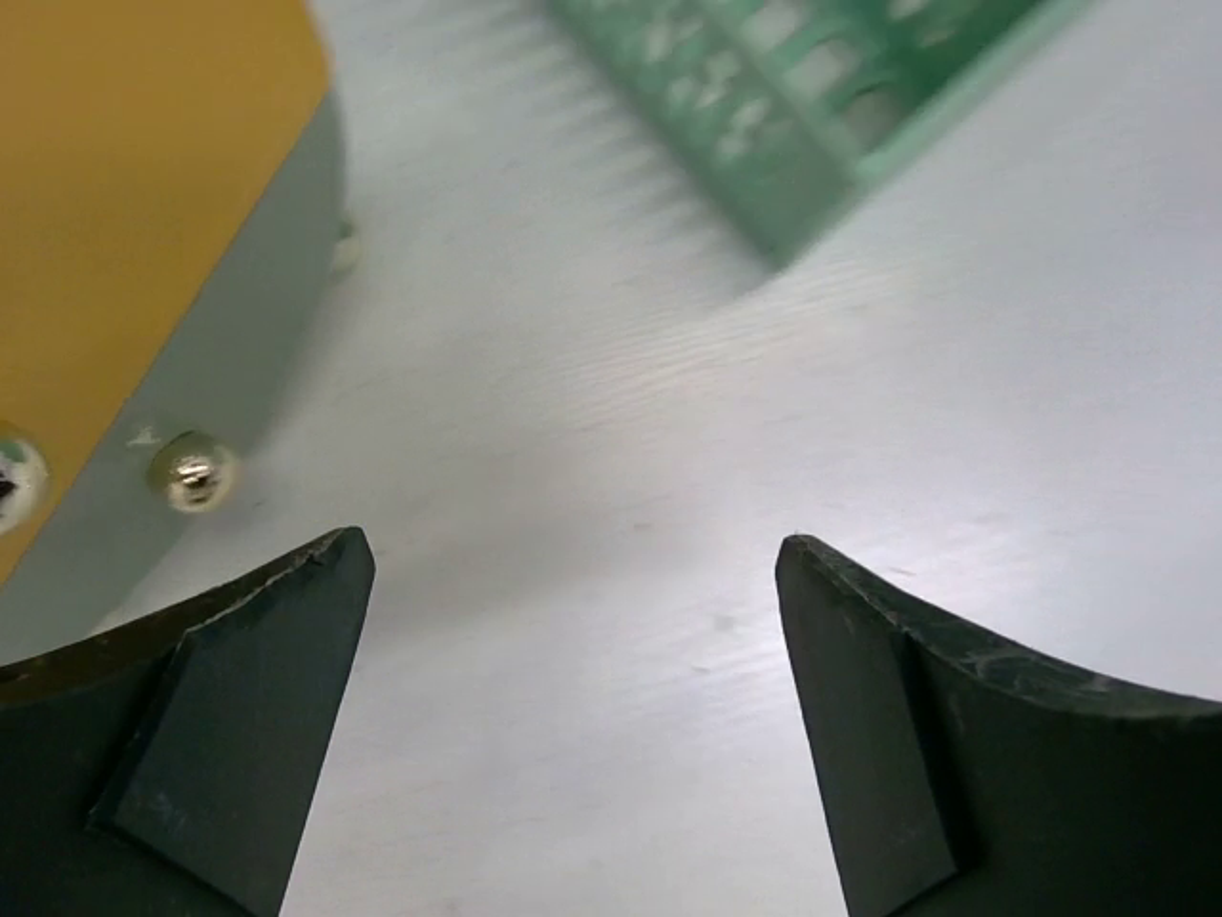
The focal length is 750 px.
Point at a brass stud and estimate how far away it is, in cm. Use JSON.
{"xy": [191, 467], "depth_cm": 21.7}
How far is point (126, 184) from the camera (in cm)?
14.2
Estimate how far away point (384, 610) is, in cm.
27.6
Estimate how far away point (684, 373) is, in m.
0.279
